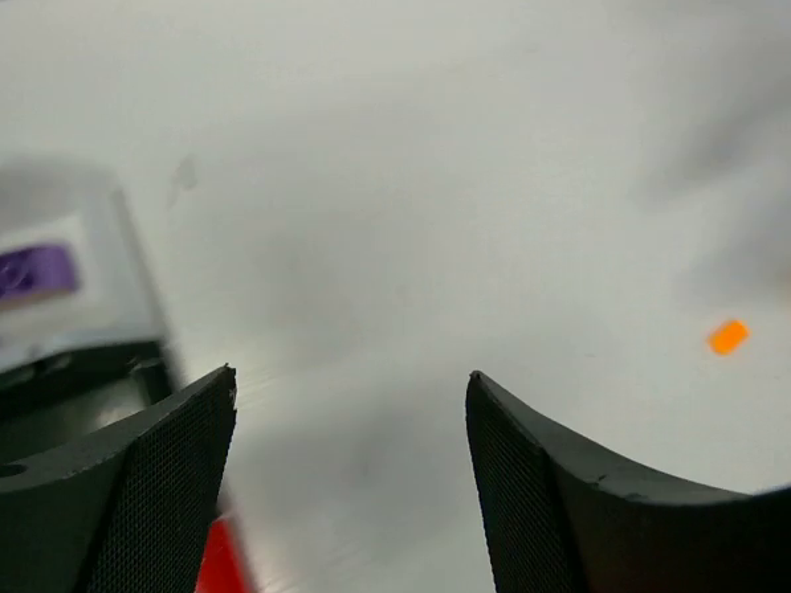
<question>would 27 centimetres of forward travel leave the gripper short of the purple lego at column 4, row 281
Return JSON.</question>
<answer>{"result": false}</answer>
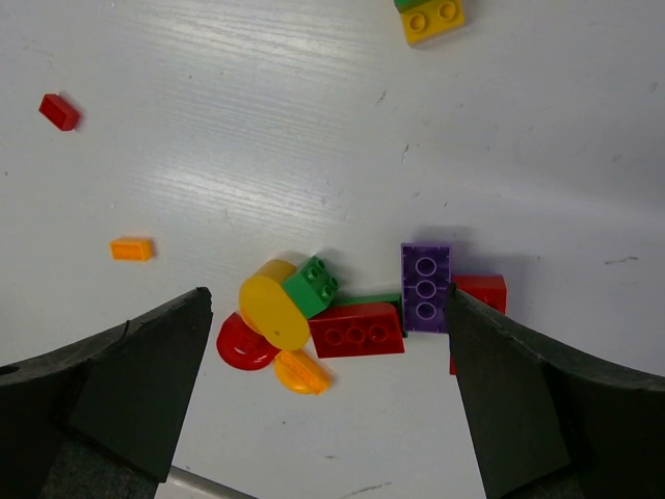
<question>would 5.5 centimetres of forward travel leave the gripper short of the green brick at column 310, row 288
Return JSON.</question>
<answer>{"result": true}</answer>
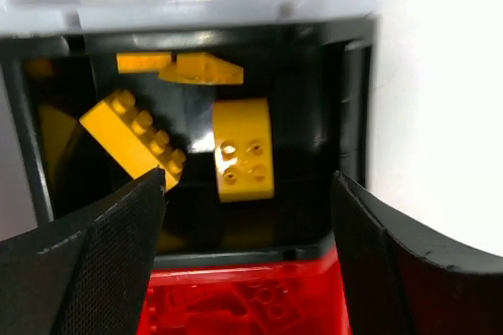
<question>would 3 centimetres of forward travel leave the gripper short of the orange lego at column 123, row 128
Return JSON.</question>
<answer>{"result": true}</answer>
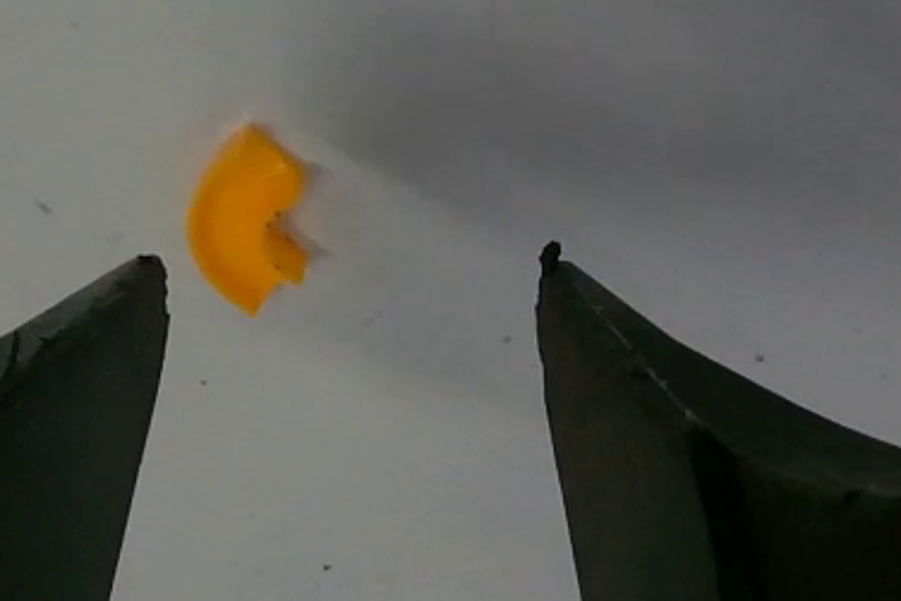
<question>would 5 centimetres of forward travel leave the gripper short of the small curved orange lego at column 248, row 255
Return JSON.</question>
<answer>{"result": false}</answer>
